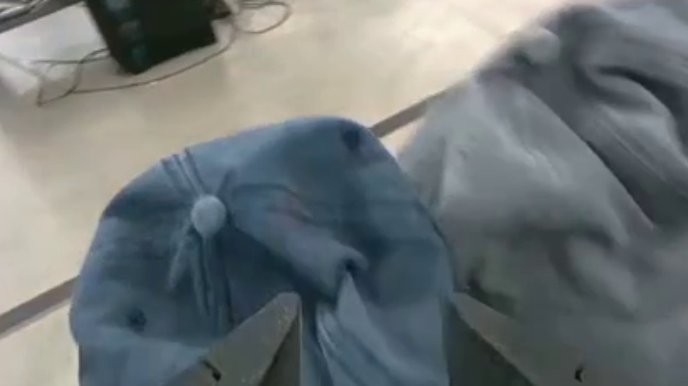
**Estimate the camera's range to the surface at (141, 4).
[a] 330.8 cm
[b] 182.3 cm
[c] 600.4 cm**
[b]

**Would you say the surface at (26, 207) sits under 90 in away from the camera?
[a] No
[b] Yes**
[b]

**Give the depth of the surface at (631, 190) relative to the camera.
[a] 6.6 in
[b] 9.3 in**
[b]

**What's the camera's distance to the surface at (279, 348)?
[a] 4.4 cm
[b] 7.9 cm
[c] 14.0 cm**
[b]

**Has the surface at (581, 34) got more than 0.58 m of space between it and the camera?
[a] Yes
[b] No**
[b]

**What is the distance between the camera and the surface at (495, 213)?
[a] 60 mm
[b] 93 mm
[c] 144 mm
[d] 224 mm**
[d]

